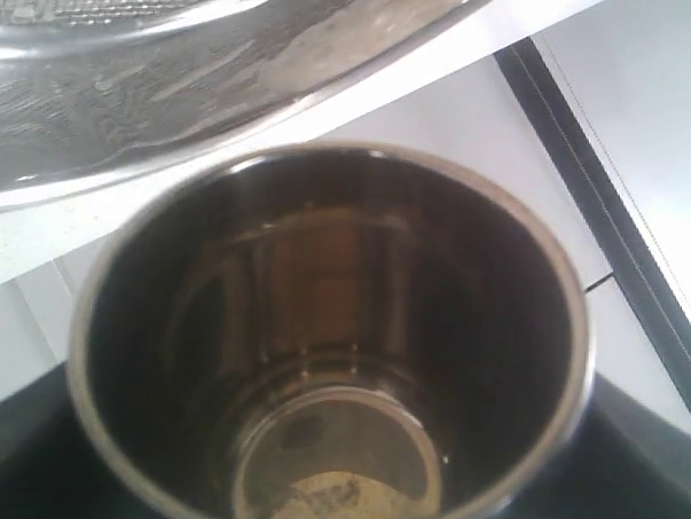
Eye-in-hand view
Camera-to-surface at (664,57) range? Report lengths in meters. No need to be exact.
~0.90 metres
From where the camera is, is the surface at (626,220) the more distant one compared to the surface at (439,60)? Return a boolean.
true
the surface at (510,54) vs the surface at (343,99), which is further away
the surface at (510,54)
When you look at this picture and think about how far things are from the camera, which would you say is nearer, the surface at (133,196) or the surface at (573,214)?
the surface at (133,196)
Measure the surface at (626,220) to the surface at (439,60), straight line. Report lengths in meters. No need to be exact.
~0.56 metres
